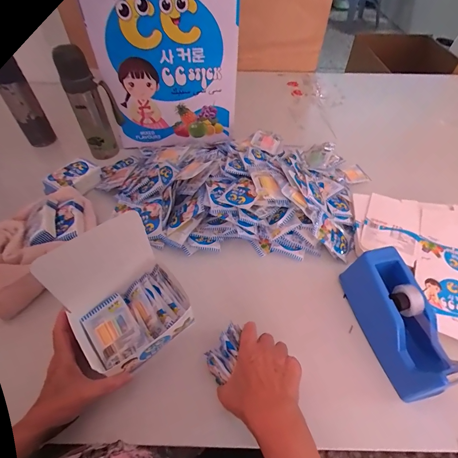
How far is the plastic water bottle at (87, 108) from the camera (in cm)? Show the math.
Edges: (66, 44), (116, 155)
Physical span ≈ 26.4 cm
Apparent span = √((116 − 66)² + (155 − 44)²) = 122 px
Focal length ≈ 280 px
Distance from the camera = focal length × physical span ÷ apparent span = 280 × 26.4 ÷ 122 = 60.6 cm
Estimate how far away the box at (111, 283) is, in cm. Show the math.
Edges: (77, 236), (149, 359)
Physical span ≈ 19.2 cm
Apparent span = √((149 − 77)² + (359 − 236)²) = 143 px
Distance from the camera = focal length × physical span ÷ apparent span = 280 × 19.2 ÷ 143 = 37.6 cm
